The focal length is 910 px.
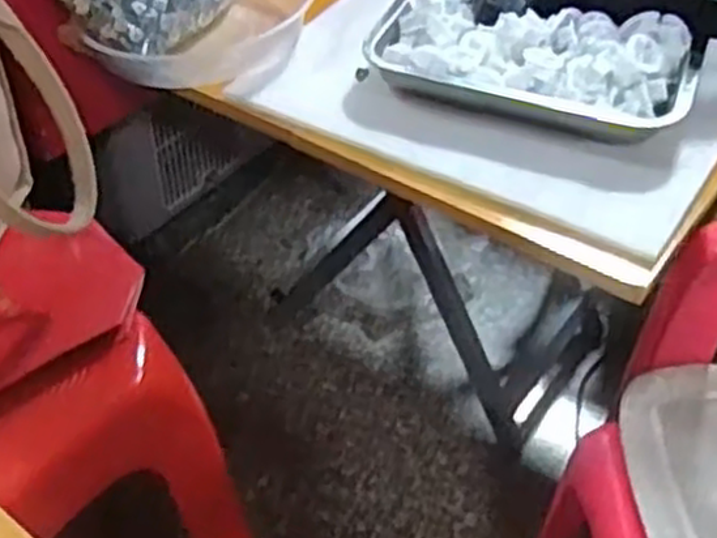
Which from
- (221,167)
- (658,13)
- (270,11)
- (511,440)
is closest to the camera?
(658,13)

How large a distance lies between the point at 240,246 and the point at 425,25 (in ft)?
2.163

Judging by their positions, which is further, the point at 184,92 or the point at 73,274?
the point at 184,92

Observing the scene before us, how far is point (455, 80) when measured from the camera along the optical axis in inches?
29.62

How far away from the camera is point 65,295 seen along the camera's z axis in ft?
2.089

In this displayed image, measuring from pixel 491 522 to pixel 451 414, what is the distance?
15.1 centimetres

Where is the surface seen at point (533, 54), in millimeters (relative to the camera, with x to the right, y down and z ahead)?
(142, -176, 759)

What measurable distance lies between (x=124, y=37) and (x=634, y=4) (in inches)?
17.19

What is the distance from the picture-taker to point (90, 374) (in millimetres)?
601

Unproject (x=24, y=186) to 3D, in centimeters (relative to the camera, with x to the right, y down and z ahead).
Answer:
(-27.8, -6.9, 73.5)

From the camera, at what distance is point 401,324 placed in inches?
50.03

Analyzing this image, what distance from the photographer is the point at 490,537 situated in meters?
1.042

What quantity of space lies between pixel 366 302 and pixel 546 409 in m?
0.278

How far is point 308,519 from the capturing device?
1.047m

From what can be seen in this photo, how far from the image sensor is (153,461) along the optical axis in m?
0.658

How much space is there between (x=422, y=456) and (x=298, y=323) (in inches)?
10.24

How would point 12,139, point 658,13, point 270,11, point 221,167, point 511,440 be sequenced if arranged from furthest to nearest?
point 221,167 → point 511,440 → point 270,11 → point 658,13 → point 12,139

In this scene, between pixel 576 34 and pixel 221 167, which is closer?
pixel 576 34

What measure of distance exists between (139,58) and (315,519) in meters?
0.555

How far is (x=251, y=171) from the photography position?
1.420m

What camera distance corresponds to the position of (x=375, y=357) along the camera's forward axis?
48.43 inches

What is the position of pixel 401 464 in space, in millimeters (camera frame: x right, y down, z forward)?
(49, 231, 1112)

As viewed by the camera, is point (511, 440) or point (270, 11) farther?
point (511, 440)
